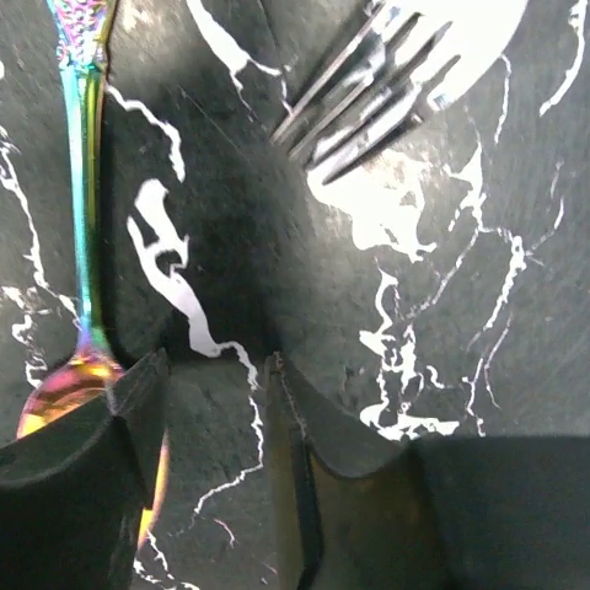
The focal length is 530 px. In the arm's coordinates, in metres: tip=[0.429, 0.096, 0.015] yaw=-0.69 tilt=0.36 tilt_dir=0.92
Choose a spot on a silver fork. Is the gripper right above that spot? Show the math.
Silver fork: pixel (425, 46)
Going straight down, the gripper lands at: (212, 358)
Error right in the picture ~ 0.046 m
Error up in the picture ~ 0.081 m
Picture right, in the arm's axes = (cos(yaw), sin(yaw)) = (cos(-0.69), sin(-0.69)) = (0.771, -0.637)
Picture up, in the arm's axes = (-sin(yaw), cos(yaw)) = (0.637, 0.771)
Move = error right * picture right + error up * picture up = 0.046 * (0.771, -0.637) + 0.081 * (0.637, 0.771) = (0.087, 0.033) m
Target = tip + move = (0.429, 0.096) + (0.087, 0.033) = (0.516, 0.129) m
Distance to move = sqrt(0.087**2 + 0.033**2) = 0.093 m
Lined up (within 0.02 m)? 0.093 >= 0.02, so no
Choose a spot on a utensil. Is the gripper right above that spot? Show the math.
Utensil: pixel (78, 384)
Going straight down, the gripper lands at: (212, 358)
Error right in the picture ~ -0.037 m
Error up in the picture ~ -0.004 m
Picture right, in the arm's axes = (cos(yaw), sin(yaw)) = (cos(-0.69), sin(-0.69)) = (0.771, -0.637)
Picture up, in the arm's axes = (-sin(yaw), cos(yaw)) = (0.637, 0.771)
Move = error right * picture right + error up * picture up = -0.037 * (0.771, -0.637) + (-0.004) * (0.637, 0.771) = (-0.031, 0.020) m
Target = tip + move = (0.429, 0.096) + (-0.031, 0.020) = (0.398, 0.116) m
Distance to move = sqrt((-0.031)**2 + 0.020**2) = 0.037 m
Lined up (within 0.02 m)? 0.037 >= 0.02, so no
